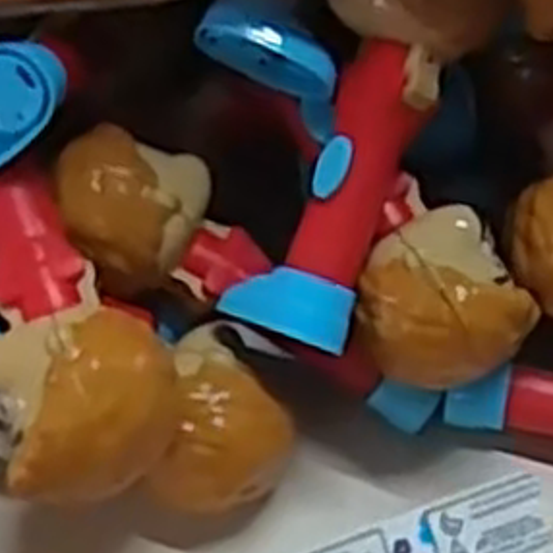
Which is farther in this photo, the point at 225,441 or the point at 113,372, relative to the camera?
the point at 225,441

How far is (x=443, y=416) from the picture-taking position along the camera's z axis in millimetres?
384

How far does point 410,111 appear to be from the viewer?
0.347 m

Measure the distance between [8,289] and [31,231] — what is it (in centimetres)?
1.6

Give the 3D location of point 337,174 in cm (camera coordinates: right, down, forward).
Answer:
(1.5, -2.6, 34.6)

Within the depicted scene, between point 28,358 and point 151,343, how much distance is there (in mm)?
29

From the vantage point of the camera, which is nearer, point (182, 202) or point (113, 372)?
point (113, 372)

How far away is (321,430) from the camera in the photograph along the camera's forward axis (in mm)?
388

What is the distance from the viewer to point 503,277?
35.2cm

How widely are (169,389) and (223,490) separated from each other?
0.042m

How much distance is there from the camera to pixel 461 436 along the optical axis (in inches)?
15.34

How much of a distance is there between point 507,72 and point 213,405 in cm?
12.9

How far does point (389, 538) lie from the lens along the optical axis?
336 millimetres

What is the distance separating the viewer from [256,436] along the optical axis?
0.357 m

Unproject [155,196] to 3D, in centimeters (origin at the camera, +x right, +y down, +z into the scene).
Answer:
(-3.2, -2.1, 36.3)

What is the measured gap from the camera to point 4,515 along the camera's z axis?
0.377 meters

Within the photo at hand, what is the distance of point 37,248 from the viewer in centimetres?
34.1

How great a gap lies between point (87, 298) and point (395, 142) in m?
0.087

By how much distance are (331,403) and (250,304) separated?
4.6 cm

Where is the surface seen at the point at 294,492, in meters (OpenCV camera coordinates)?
(0.005, 0.060, 0.381)
